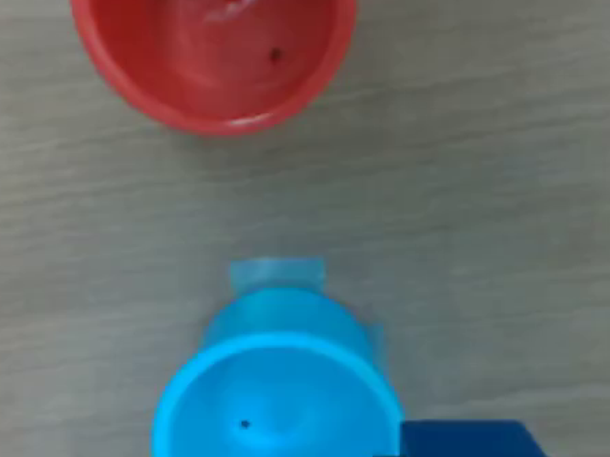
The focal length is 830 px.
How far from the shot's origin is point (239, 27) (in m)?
0.348

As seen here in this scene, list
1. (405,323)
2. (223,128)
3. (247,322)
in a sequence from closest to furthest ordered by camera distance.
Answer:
(223,128), (247,322), (405,323)

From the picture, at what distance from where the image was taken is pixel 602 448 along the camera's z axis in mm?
409

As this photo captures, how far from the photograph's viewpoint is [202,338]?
37.3 cm

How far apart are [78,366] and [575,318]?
0.235 m

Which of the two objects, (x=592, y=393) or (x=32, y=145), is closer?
(x=32, y=145)

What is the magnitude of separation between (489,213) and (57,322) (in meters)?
0.206

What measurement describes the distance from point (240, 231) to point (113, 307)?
7.1 cm

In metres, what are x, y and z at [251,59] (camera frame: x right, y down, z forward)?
(-0.022, -0.071, 0.351)

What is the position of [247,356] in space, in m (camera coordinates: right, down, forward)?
(-0.027, 0.060, 0.388)

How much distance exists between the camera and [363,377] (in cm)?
31.8

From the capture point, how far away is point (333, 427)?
390 mm

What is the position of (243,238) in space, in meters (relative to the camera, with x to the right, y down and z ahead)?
(-0.028, 0.004, 0.380)

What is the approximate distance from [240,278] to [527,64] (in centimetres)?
15.8

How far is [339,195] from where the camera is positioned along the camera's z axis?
37.4 centimetres

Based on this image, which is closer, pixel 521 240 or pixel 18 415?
pixel 521 240

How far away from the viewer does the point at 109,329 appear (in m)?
0.394

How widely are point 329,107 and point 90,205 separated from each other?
116 mm

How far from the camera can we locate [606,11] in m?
0.351

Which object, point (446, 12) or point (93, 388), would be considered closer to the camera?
point (446, 12)

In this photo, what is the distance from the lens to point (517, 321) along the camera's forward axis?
0.391 m

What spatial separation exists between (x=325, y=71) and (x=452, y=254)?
0.131 meters

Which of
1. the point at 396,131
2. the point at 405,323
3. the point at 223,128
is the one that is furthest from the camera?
the point at 405,323
